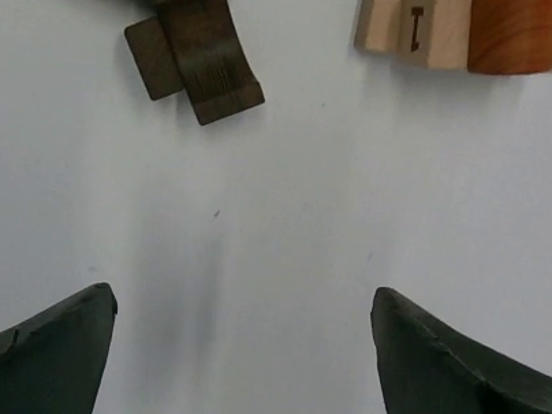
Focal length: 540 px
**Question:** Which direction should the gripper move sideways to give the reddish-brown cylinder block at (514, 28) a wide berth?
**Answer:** left

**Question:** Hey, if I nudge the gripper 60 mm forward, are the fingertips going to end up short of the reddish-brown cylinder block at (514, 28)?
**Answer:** yes

